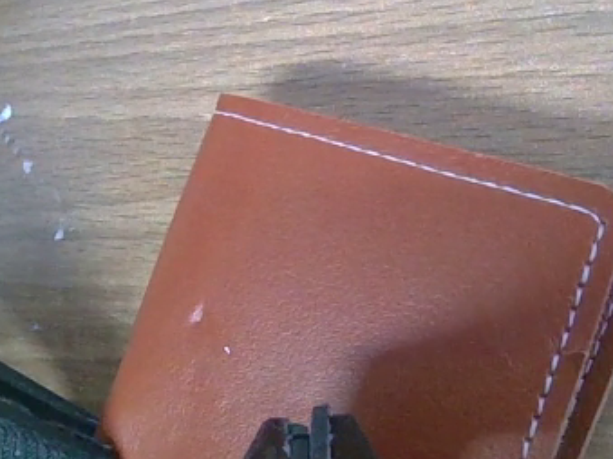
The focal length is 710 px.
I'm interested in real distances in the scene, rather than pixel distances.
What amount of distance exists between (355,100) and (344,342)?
48 mm

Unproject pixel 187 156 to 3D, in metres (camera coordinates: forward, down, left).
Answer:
(0.147, -0.015, 0.025)

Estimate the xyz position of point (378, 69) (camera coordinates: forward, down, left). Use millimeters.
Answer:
(129, -29, -13)

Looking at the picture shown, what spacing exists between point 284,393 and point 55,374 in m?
0.07

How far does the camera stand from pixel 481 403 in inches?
3.73

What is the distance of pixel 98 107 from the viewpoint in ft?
0.53

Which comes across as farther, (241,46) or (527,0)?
(241,46)

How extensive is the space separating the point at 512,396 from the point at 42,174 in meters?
0.12

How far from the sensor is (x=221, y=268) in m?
0.12

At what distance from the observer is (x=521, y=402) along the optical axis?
9.3cm

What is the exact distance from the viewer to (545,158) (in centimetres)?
11.3

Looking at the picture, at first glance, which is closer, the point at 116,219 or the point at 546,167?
the point at 546,167

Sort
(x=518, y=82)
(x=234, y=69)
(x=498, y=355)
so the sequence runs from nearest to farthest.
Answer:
1. (x=498, y=355)
2. (x=518, y=82)
3. (x=234, y=69)

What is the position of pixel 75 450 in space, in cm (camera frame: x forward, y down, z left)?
(12.0, 3.8, 3.9)

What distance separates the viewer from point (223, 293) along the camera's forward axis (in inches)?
4.56

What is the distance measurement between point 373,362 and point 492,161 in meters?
0.03

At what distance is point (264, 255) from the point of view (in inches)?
4.45

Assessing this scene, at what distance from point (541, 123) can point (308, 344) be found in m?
0.05

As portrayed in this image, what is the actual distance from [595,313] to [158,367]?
71mm

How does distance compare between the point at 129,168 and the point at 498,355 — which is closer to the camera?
the point at 498,355

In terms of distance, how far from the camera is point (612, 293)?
0.10 meters

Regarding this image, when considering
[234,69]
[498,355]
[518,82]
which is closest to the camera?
[498,355]

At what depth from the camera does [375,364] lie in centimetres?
10.2
